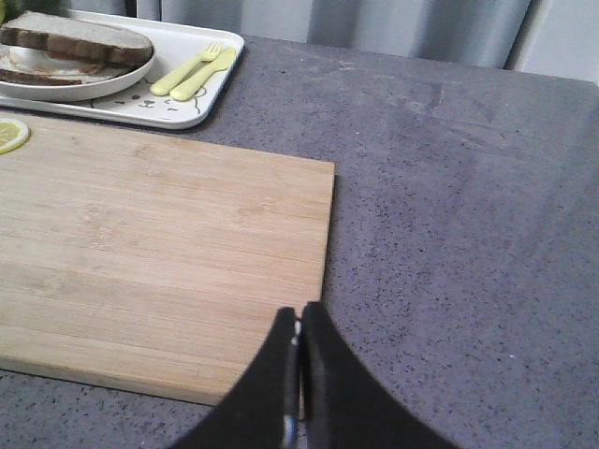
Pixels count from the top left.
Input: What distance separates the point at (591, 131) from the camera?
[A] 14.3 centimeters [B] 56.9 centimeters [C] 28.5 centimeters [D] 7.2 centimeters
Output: [B]
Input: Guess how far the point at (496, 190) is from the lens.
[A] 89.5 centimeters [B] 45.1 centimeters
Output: [B]
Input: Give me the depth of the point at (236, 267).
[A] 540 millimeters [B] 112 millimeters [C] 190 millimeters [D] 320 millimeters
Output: [D]
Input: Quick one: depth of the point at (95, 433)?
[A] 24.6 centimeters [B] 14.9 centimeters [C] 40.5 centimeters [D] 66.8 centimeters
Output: [A]
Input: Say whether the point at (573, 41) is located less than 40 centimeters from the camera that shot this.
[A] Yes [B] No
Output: [B]
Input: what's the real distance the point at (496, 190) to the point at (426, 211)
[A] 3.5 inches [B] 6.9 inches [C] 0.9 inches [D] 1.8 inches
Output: [A]
